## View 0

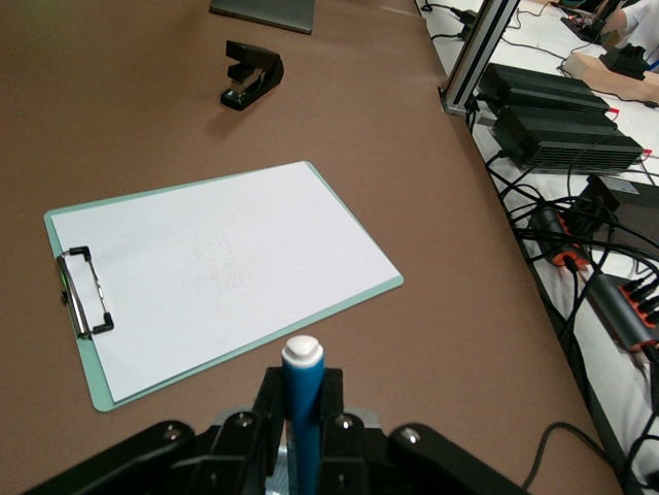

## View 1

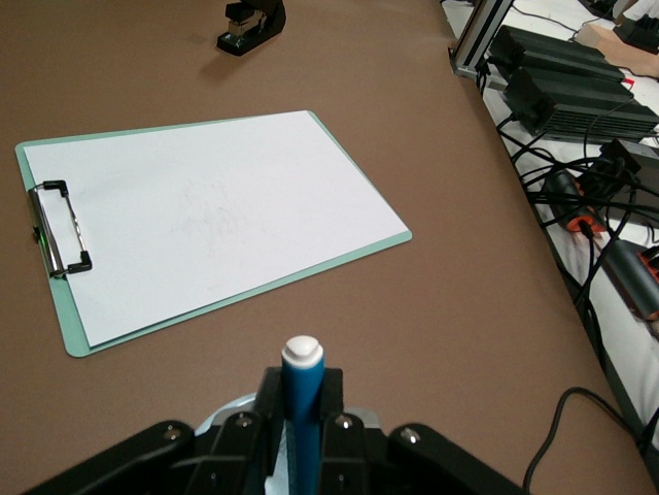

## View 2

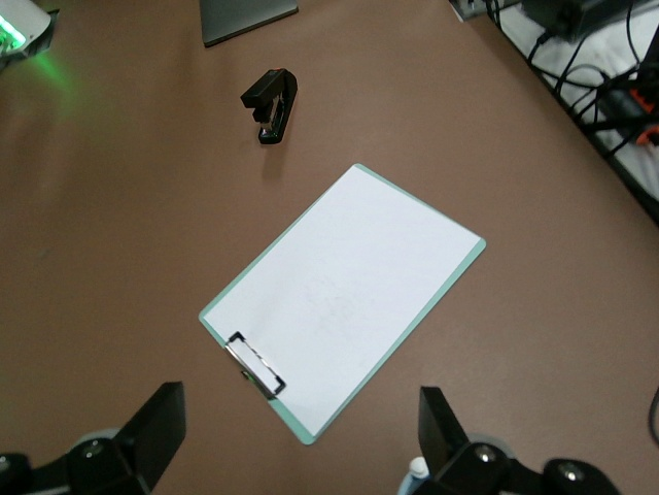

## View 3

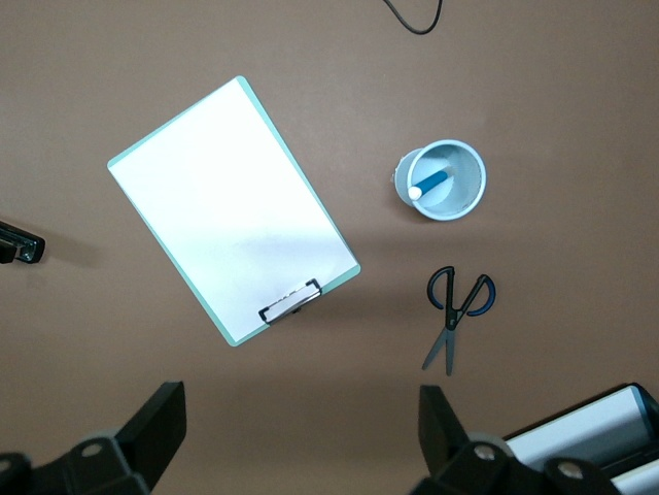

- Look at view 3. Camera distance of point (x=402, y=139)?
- Around 536 mm
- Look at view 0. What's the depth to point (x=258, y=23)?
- Around 820 mm
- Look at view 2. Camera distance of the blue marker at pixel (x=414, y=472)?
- Around 285 mm
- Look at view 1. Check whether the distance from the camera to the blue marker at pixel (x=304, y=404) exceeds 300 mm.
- No
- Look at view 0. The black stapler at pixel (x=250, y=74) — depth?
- Around 591 mm
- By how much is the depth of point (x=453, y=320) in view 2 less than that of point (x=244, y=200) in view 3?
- 102 mm
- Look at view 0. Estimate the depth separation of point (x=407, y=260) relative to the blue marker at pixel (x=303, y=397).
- Around 326 mm
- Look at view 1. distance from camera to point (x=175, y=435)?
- Around 109 mm
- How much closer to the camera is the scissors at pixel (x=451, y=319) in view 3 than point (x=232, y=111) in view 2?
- 138 mm
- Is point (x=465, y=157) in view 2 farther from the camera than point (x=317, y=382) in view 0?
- Yes
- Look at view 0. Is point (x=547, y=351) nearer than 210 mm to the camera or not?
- No
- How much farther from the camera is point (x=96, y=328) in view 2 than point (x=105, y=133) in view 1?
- 166 mm
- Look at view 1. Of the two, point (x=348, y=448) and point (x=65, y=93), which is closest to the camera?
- Point (x=348, y=448)
